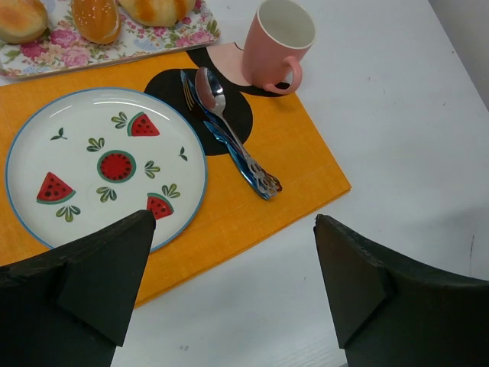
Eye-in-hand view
In image coordinates, is the plate near column 102, row 154 located right or left of the bread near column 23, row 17?
Right
in the photo, does the bread have to go down or up to get to the plate near column 102, row 154?
Down
